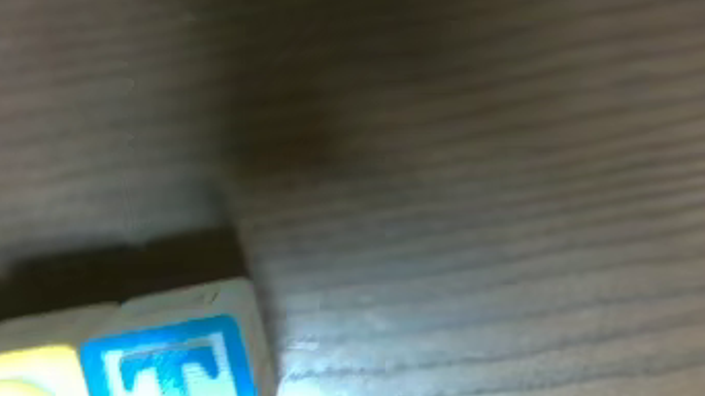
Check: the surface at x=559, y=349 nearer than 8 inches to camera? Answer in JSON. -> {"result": true}
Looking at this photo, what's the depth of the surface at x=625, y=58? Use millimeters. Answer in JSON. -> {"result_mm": 152}
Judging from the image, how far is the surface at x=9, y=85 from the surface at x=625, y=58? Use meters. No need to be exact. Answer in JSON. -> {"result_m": 0.14}
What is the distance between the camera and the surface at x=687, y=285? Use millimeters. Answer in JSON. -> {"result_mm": 158}
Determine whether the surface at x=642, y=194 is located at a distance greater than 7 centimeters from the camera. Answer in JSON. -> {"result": true}
